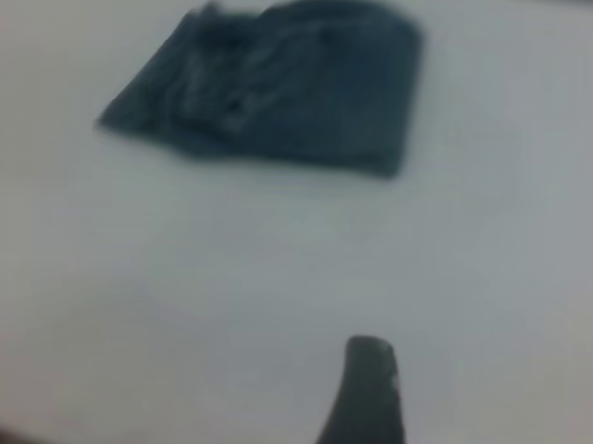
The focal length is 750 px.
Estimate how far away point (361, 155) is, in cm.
65.0
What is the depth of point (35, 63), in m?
0.808
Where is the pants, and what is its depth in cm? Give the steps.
Position in the image: (283, 86)
Edges: (146, 63), (413, 92)
Span in pixels = √((413 − 146)² + (92 − 63)²) = 269 px
Actual span ≈ 26.4 cm
Distance from the camera = focal length × actual span ÷ span in pixels = 750 × 26.4 ÷ 269 = 73.6 cm
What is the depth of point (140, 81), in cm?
73.5
